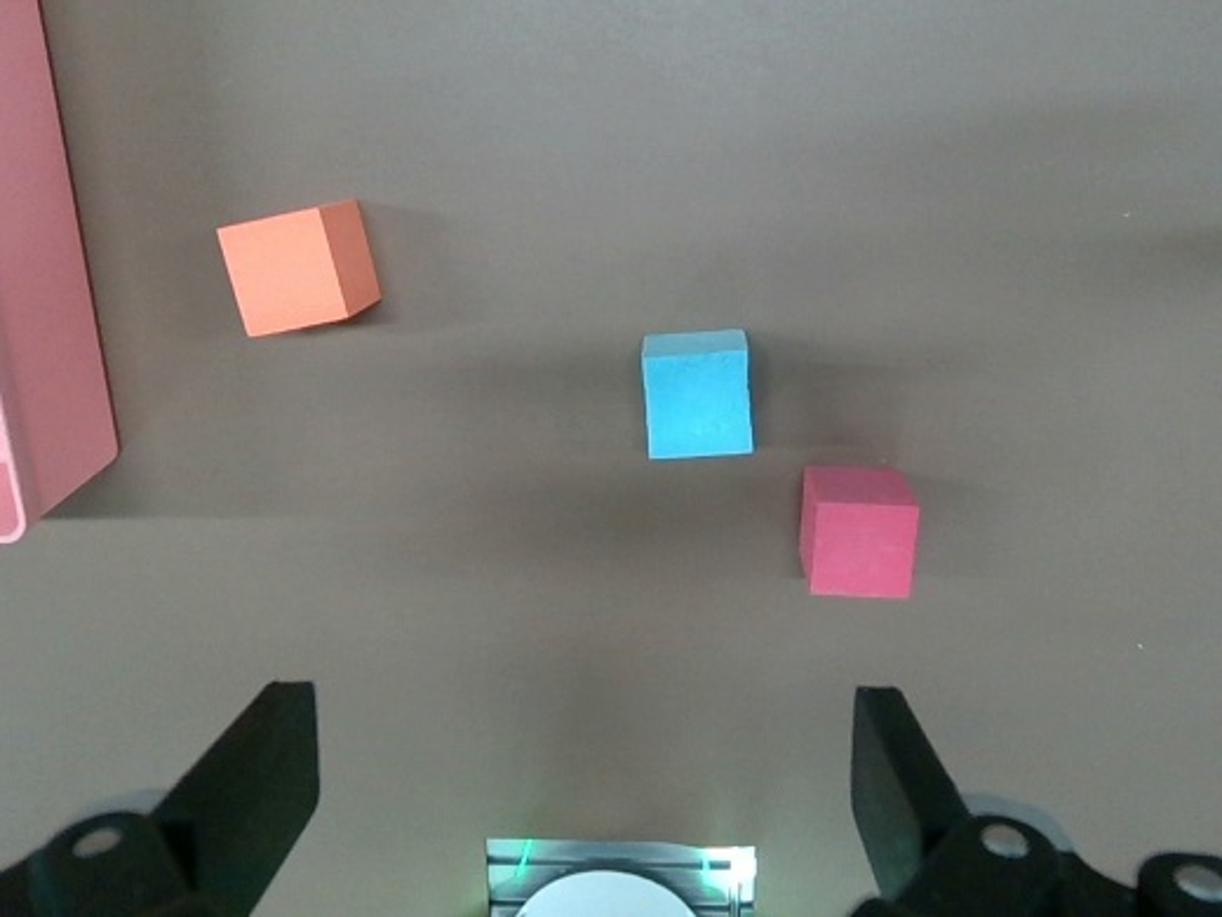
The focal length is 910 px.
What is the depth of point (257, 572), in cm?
61.0
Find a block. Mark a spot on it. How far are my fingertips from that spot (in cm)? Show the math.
Where the fingertips would meet: pixel (589, 707), depth ≈ 16.4 cm
Block: pixel (699, 417), depth ≈ 50.8 cm
Forward = object depth - fingertip depth = 50.8 - 16.4 = 34.4 cm
Right of the fingertips ≈ 3.9 cm
Down from the fingertips ≈ -3.2 cm
Straight-line distance = √(forward² + right² + down²) = √(34.4² + 3.9² + (-3.2)²) = 34.8 cm
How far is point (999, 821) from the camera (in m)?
0.108
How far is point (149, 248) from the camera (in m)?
0.558
